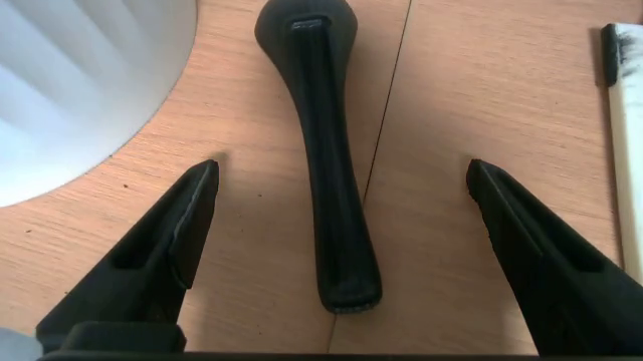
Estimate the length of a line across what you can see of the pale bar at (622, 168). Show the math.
Physical span ~ 10.2 cm
Edge pixels: (622, 24), (622, 257)
Apparent span = 257 - 24 = 233 px
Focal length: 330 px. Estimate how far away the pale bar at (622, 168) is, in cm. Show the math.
Distance from the camera = focal length * physical span / apparent span = 330 * 10.2 / 233 = 14.4 cm
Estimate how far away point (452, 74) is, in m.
0.15
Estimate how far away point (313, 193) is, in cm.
13.5
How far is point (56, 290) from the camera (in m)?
0.14
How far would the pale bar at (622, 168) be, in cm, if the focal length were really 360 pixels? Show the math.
Distance from the camera = focal length * physical span / apparent span = 360 * 10.2 / 233 = 15.8 cm
